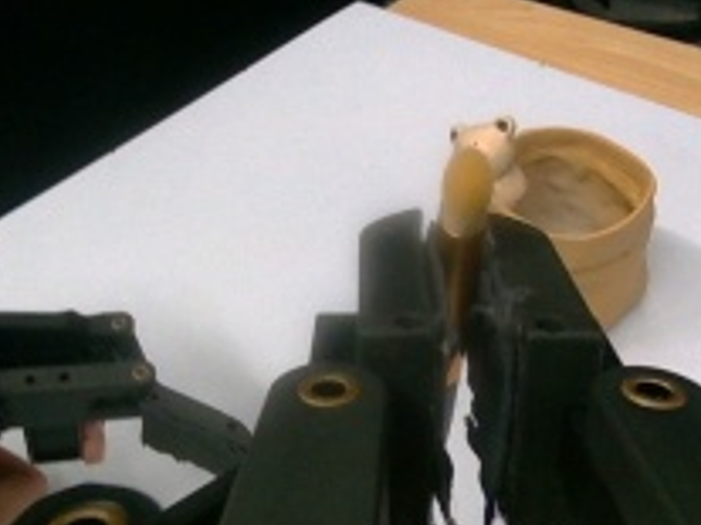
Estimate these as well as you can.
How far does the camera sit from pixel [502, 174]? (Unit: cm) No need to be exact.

Around 31cm.

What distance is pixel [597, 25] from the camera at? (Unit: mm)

Around 561mm.

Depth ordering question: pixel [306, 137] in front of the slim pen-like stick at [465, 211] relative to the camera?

Nope.

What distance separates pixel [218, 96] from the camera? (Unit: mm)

Around 569mm.

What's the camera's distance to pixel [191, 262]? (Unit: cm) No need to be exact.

Around 44cm.

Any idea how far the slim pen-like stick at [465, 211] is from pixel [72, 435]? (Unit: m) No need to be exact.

Around 0.18m.

